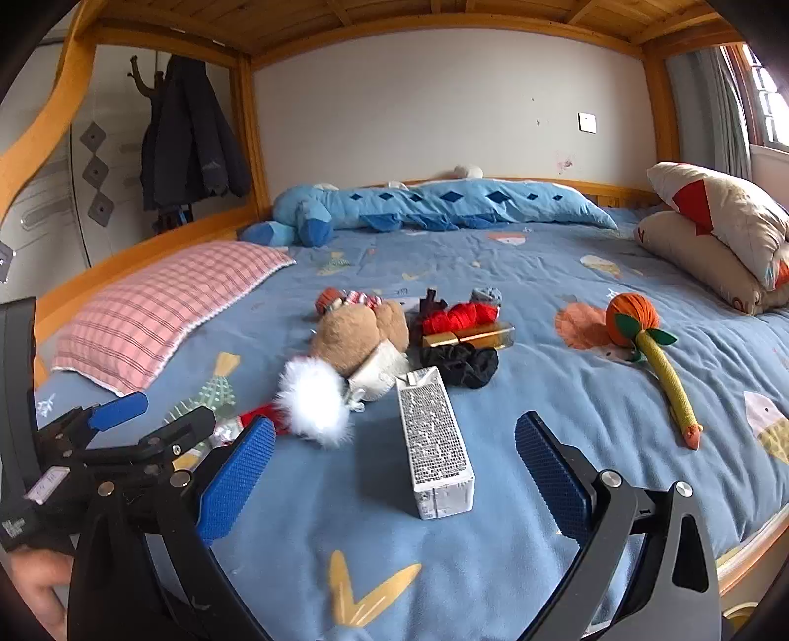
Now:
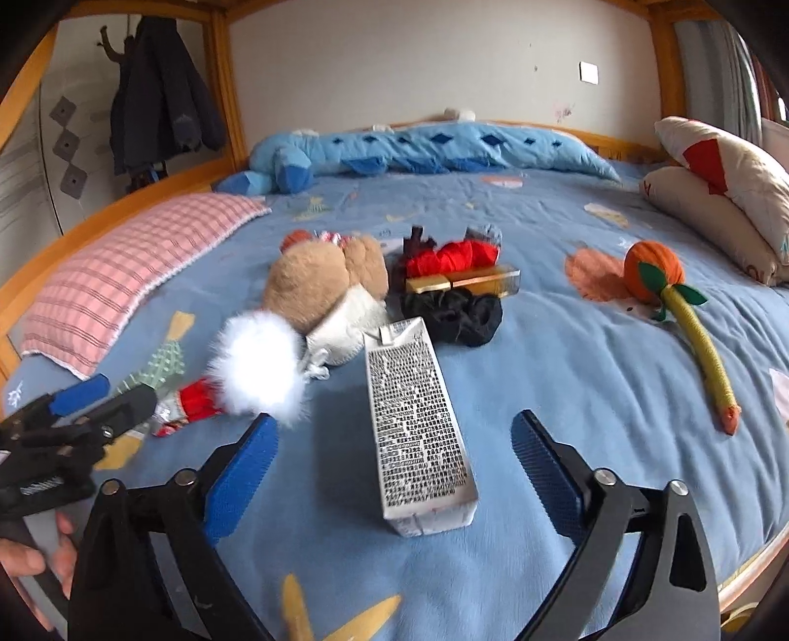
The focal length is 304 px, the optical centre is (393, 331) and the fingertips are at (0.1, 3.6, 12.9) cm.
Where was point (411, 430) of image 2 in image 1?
[430, 438]
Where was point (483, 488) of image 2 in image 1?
[480, 486]
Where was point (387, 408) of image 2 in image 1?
[414, 425]
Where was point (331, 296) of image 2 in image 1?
[366, 349]
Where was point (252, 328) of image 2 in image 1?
[309, 371]
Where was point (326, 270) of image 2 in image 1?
[363, 329]
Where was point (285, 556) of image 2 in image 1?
[332, 537]
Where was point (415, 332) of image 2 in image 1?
[432, 377]
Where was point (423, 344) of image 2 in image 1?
[438, 384]
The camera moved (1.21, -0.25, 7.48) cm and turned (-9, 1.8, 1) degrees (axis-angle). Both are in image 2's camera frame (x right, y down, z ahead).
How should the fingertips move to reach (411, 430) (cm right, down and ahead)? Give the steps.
Same point in image 1: (430, 438)
Lens distortion: too large to triangulate
Depth by eye ≈ 12.5 cm
Right of the camera = (x - centre x) × depth / focal length = (411 - 393) × 12.5 / 304 = 0.7 cm
Down from the camera = (y - centre y) × depth / focal length = (430 - 331) × 12.5 / 304 = 4.1 cm
From the fingertips = (right, down, depth) - fingertips = (0.7, 4.1, 12.5) - (0.1, 3.6, 12.9) = (0.6, 0.5, -0.4) cm
Is that point where the fingertips would close? yes
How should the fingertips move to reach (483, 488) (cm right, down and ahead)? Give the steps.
Same point in image 1: (480, 486)
Lens distortion: too large to triangulate
Depth by eye ≈ 14.6 cm
Right of the camera ≈ 5.0 cm
Down from the camera ≈ 8.7 cm
From the fingertips = (right, down, depth) - fingertips = (5.0, 8.7, 14.6) - (0.1, 3.6, 12.9) = (4.9, 5.1, 1.7) cm
Is that point where the fingertips would close? no
